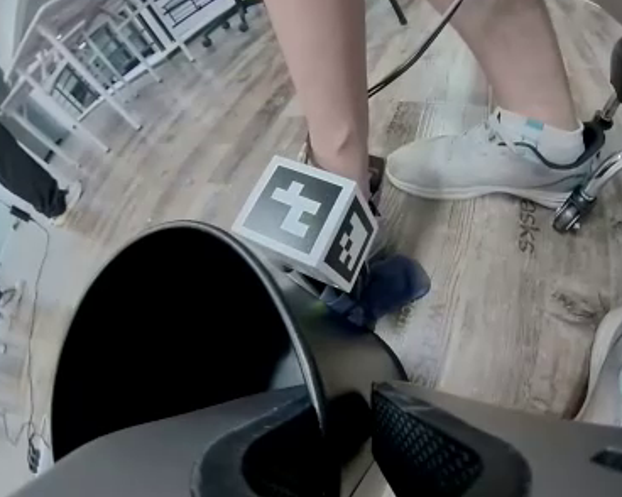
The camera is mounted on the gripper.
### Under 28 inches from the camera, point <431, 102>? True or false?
true

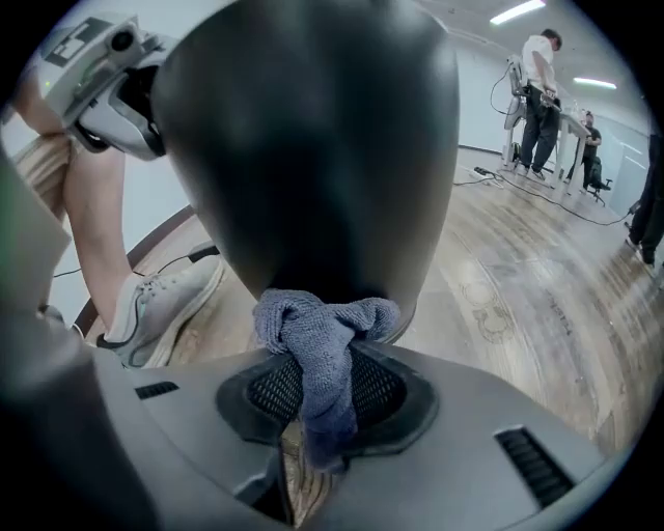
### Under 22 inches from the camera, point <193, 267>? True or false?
true

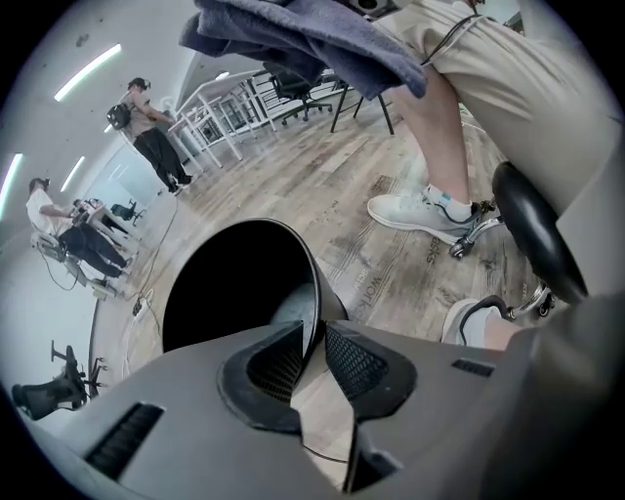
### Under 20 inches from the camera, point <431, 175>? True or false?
true

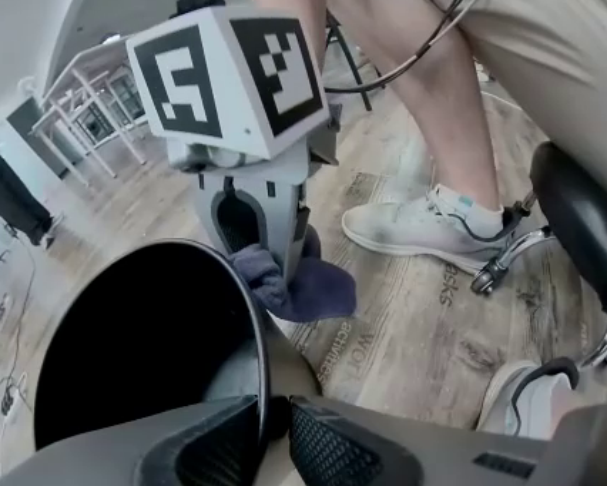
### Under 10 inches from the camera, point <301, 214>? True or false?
true

